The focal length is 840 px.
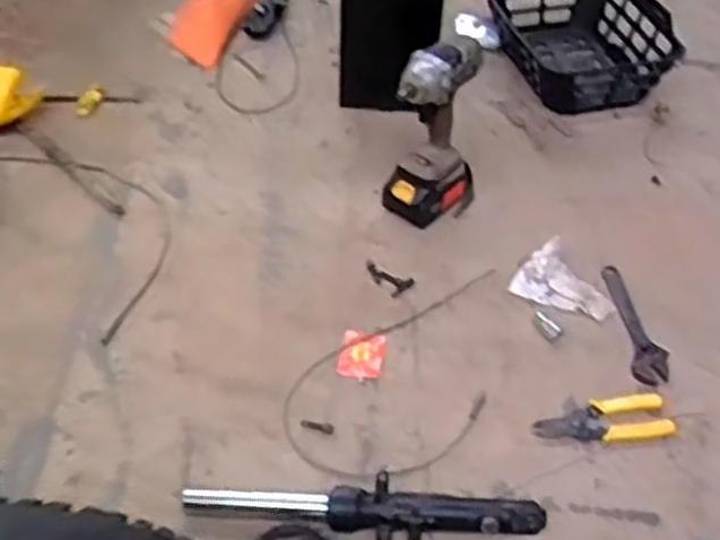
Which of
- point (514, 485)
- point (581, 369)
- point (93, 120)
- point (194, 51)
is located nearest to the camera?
point (514, 485)

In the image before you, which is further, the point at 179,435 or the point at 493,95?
the point at 493,95

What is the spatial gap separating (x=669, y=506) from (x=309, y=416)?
409 mm

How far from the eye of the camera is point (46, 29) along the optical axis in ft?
4.98

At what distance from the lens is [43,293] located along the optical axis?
109.7cm

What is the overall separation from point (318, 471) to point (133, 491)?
19.0 cm

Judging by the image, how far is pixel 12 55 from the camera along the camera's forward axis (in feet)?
4.79

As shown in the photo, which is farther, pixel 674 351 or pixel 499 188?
pixel 499 188

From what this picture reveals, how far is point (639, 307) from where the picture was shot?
109.3 centimetres

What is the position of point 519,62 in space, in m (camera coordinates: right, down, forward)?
(0.288, -0.373, 1.467)

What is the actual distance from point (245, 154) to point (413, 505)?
0.67 metres

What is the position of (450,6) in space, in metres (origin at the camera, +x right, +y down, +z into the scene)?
(0.194, -0.562, 1.742)

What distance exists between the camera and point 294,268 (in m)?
1.15

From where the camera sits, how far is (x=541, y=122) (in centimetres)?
139.5

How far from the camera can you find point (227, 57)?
1.50 m

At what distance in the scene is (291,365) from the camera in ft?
3.39

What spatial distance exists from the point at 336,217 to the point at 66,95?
53.1 cm

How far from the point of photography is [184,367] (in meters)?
1.02

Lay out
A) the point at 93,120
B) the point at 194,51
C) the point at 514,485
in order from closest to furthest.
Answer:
the point at 514,485 → the point at 93,120 → the point at 194,51

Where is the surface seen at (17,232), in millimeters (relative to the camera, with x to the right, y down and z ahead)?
(-449, -53, 1166)

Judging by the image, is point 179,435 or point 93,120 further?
point 93,120

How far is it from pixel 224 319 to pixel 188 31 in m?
0.68

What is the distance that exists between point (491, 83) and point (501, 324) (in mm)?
567
